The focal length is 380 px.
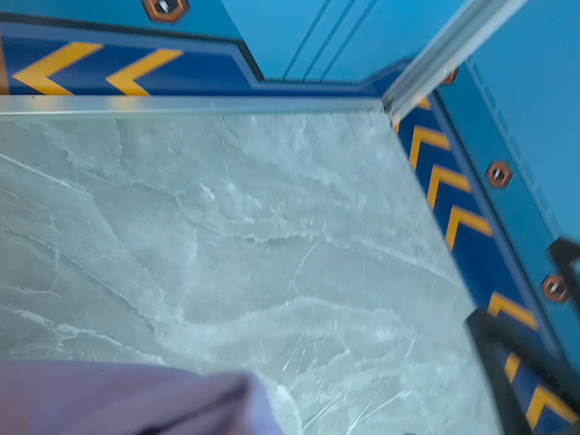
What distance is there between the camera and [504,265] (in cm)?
63.3

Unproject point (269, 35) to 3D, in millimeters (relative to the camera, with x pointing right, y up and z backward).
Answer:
(-22, 215, -507)

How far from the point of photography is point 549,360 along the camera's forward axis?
14.5 cm

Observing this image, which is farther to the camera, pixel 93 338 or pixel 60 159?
pixel 60 159

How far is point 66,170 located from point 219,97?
0.219m

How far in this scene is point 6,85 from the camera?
0.441 m

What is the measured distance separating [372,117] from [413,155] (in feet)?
0.446

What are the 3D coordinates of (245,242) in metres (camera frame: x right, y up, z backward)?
(-0.051, -0.029, -0.473)

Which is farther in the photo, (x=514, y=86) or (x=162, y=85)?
(x=514, y=86)

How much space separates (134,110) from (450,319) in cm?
51.5

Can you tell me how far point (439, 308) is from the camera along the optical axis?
572mm

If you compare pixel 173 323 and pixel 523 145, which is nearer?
pixel 173 323

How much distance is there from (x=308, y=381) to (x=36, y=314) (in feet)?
0.880

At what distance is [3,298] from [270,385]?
0.250 metres

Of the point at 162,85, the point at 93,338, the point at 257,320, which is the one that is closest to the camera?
the point at 93,338

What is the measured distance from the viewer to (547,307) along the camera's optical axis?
0.589m

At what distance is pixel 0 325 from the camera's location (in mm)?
346

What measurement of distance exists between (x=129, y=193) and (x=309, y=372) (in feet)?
0.889

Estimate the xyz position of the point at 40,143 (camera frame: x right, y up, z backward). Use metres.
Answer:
(-0.243, 0.067, -0.421)

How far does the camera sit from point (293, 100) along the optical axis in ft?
2.008

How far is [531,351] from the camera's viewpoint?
0.151 m

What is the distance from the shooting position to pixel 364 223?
1.874 feet

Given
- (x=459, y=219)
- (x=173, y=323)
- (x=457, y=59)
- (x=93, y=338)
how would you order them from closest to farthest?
1. (x=93, y=338)
2. (x=173, y=323)
3. (x=457, y=59)
4. (x=459, y=219)
